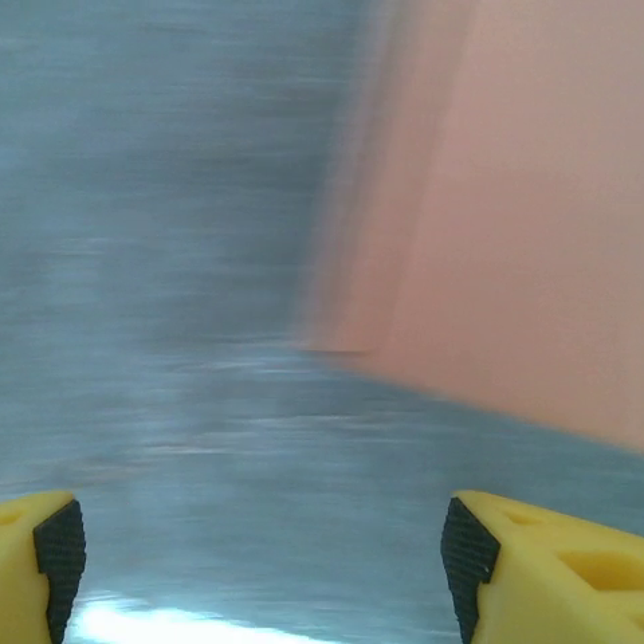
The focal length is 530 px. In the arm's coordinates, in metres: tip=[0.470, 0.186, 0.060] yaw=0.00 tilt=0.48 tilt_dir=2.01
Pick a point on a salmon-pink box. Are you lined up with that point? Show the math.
Salmon-pink box: pixel (523, 201)
Going straight down, the gripper lands at: (299, 449)
Offset right in the picture ≈ 0.053 m
Offset up in the picture ≈ 0.062 m
Picture right, in the arm's axes = (cos(yaw), sin(yaw)) = (cos(0.00), sin(0.00)) = (1.000, 0.000)
Picture up, in the arm's axes = (-sin(yaw), cos(yaw)) = (0.000, 1.000)
Move = offset right · picture right + offset up · picture up = 0.053 · (1.000, 0.000) + 0.062 · (0.000, 1.000) = (0.053, 0.062) m
New position = tip + move = (0.470, 0.186) + (0.053, 0.062) = (0.523, 0.248) m
Distance to move = √(0.053² + 0.062²) = 0.082 m
Lined up (within 0.02 m)? 0.082 ≥ 0.02, so no
